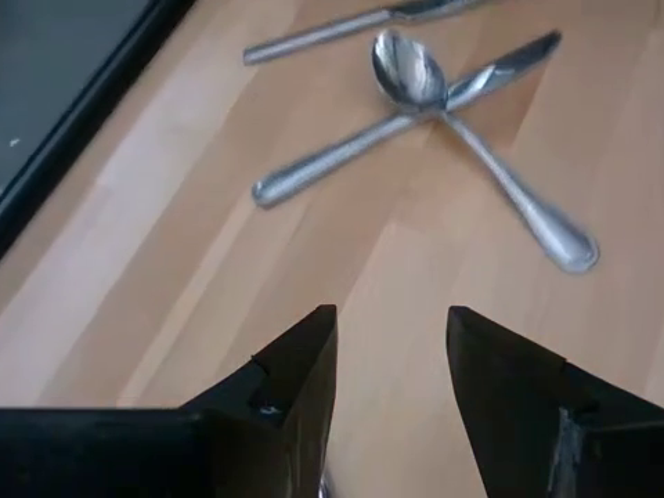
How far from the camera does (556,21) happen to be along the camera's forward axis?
28.0 cm

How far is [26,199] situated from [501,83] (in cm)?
32.9

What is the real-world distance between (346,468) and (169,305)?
0.14 metres

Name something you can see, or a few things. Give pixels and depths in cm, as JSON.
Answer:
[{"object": "knife", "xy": [502, 62], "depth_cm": 27.5}]

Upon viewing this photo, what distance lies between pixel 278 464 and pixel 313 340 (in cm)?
3.0

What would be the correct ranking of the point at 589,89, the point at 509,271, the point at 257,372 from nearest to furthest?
the point at 257,372 → the point at 509,271 → the point at 589,89

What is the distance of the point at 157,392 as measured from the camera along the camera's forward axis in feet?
0.80

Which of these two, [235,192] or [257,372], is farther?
[235,192]

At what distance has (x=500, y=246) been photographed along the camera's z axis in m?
0.23

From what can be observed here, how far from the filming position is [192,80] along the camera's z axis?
341 millimetres

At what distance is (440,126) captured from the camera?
0.881 feet

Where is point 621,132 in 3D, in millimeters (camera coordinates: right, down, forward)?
(157, -63, 238)

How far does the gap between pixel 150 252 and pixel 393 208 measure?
15.4cm

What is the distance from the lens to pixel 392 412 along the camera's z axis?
20.9 cm

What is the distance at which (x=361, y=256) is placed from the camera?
24.6cm

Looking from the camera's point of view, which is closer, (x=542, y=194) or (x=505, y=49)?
(x=542, y=194)

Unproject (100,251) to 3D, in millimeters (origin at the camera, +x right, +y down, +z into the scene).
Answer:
(-151, 1, 294)

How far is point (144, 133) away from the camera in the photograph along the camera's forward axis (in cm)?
33.1
